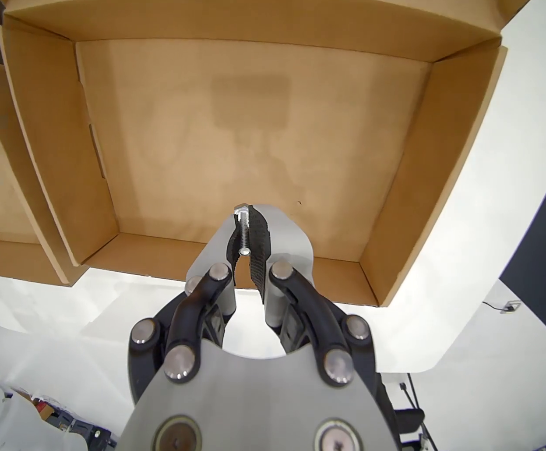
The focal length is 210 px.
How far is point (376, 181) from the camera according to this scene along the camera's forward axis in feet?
0.676

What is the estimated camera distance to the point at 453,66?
0.439 ft

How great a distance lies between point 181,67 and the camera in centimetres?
16.5

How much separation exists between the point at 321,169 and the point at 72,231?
0.251 m

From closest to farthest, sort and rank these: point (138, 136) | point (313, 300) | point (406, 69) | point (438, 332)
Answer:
point (313, 300) → point (406, 69) → point (138, 136) → point (438, 332)

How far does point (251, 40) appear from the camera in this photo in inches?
5.99

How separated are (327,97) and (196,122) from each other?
118 millimetres

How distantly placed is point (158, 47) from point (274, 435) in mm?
243

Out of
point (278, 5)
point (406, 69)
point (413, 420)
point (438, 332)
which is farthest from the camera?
point (413, 420)

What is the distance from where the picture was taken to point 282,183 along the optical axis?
0.214 metres

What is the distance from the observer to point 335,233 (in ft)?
0.787

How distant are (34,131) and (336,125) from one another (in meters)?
0.247

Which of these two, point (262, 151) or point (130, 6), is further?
point (262, 151)

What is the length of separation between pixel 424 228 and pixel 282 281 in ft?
0.434

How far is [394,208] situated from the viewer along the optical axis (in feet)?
0.647

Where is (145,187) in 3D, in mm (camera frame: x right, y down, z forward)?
(-143, -42, 224)

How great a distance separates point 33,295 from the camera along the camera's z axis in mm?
350

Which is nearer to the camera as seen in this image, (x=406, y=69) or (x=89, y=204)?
(x=406, y=69)

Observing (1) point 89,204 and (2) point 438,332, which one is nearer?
(1) point 89,204

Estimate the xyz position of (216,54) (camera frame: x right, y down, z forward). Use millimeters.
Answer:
(-46, -138, 160)

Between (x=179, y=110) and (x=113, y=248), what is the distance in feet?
0.566

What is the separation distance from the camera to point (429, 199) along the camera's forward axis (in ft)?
0.505

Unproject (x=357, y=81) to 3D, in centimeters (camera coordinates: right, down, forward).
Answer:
(6.7, -11.6, 16.5)
